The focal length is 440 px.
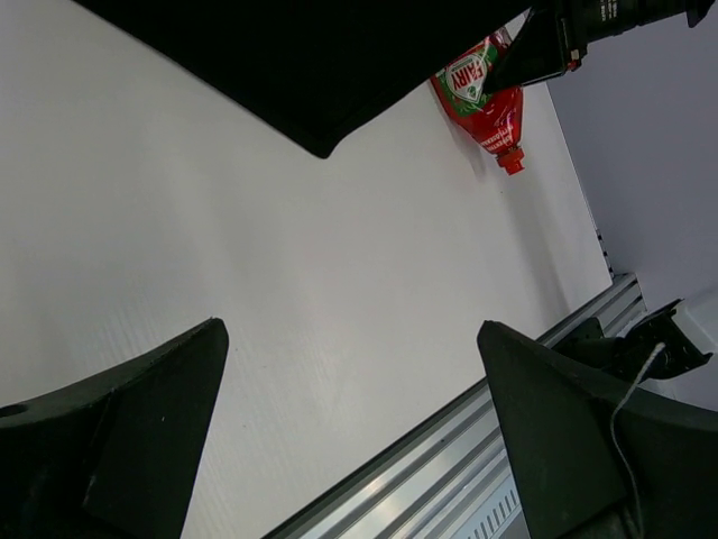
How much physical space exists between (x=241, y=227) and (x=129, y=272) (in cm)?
8.4

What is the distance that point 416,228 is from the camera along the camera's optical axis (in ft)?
1.445

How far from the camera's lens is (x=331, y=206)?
37.8cm

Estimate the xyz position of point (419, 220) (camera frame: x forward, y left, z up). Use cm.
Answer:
(44.5, -5.9, 5.4)

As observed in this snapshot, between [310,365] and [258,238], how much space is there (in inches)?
4.10

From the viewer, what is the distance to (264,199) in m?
0.338

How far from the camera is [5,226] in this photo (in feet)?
0.770

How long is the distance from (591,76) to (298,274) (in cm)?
68.0

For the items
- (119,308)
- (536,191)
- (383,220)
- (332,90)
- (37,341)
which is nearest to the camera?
(37,341)

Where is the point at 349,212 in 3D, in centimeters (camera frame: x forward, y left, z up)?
(39.0, 1.0, 5.4)

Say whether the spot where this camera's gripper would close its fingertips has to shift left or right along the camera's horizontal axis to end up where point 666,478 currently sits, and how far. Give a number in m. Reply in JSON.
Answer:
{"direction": "right", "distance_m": 0.044}

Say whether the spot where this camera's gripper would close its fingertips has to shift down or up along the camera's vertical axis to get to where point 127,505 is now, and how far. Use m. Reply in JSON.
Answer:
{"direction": "down", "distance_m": 0.026}

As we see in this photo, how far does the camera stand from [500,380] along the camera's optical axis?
0.420 feet

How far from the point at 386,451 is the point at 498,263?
26.6cm

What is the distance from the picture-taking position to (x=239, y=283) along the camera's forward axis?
0.312 meters

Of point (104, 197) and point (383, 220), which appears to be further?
point (383, 220)

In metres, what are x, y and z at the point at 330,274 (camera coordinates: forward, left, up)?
(0.363, 0.025, -0.001)

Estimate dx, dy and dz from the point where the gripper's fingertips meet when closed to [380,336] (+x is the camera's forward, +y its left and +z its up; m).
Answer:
(0.235, -0.020, -0.036)

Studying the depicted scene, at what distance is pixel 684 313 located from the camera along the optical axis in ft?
1.454

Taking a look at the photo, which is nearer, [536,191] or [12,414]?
[12,414]

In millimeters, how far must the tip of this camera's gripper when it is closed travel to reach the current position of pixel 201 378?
51

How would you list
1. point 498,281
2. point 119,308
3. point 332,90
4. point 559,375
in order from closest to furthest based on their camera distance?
point 559,375 < point 119,308 < point 332,90 < point 498,281

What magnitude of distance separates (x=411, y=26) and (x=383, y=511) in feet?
1.157

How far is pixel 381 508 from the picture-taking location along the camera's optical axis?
1.150ft

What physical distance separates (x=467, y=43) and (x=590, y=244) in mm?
527

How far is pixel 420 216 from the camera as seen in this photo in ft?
1.469

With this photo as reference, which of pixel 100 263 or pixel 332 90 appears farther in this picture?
pixel 332 90
